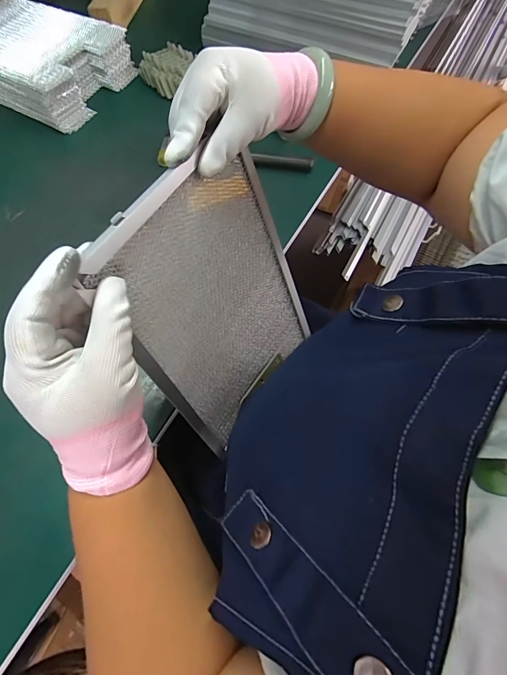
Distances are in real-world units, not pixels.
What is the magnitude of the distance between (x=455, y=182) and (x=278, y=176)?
0.282 meters

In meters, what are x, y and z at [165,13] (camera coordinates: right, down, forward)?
(-0.175, -0.658, 0.591)

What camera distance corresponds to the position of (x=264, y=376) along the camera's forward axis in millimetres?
474

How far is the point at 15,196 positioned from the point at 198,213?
388mm

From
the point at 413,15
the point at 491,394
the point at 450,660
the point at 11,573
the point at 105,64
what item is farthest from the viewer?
the point at 105,64

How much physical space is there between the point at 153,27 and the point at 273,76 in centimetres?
65.3

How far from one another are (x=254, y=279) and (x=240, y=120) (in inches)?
6.90

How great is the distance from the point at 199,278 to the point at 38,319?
0.151m

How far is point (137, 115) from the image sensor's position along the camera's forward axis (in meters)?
0.549

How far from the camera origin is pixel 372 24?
0.480m

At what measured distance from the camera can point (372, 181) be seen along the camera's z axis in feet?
1.197

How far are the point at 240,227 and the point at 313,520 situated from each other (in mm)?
238

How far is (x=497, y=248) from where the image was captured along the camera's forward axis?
0.828ft

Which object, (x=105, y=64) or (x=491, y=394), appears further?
(x=105, y=64)

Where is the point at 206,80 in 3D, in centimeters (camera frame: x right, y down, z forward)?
(-3.3, -18.2, 21.8)

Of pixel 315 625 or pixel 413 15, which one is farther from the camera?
pixel 413 15

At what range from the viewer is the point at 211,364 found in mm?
372

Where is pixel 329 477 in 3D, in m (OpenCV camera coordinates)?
(0.038, 0.074, 0.223)

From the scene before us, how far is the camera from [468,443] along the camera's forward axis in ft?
0.624

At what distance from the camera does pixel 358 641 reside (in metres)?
0.172

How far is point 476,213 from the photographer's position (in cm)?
28.1

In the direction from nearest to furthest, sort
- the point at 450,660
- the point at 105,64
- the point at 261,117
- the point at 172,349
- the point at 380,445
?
the point at 450,660
the point at 380,445
the point at 261,117
the point at 172,349
the point at 105,64

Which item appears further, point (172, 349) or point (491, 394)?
point (172, 349)
